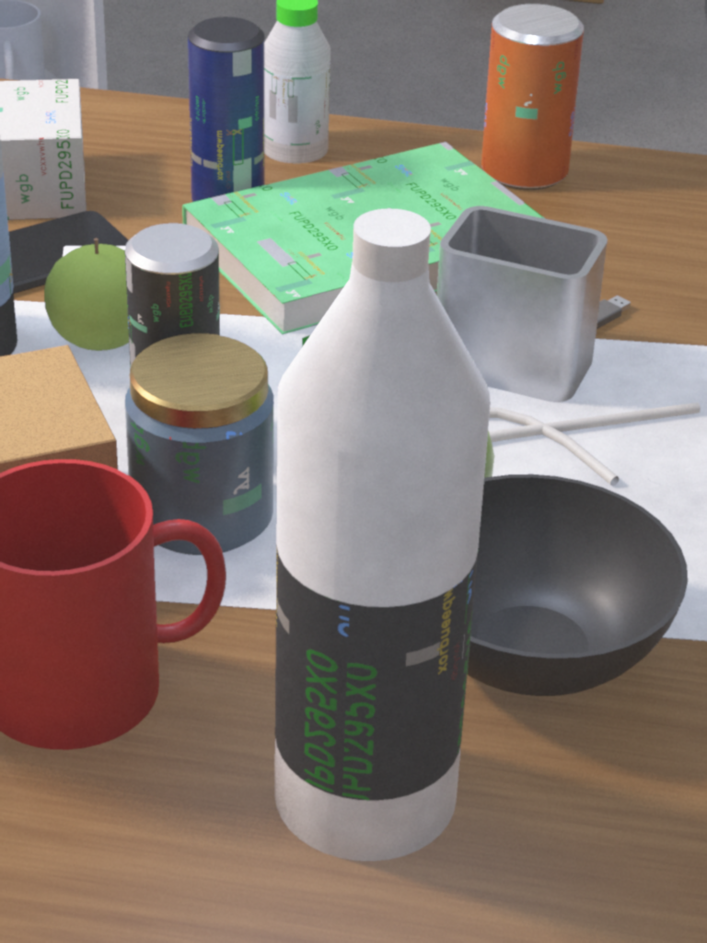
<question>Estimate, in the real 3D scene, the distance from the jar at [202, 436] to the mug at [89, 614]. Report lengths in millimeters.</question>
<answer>I'd say 153 millimetres.</answer>
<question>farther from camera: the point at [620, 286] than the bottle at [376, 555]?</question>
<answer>yes</answer>
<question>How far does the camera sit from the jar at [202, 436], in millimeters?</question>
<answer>About 1027 millimetres from the camera.</answer>
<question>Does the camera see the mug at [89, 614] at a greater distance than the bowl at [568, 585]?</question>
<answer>no</answer>
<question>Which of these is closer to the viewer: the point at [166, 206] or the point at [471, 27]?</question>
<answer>The point at [166, 206] is nearer.</answer>
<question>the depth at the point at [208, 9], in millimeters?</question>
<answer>I'd estimate 3213 millimetres.</answer>
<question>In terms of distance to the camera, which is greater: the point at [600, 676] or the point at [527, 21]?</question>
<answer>The point at [527, 21], I'd say.</answer>
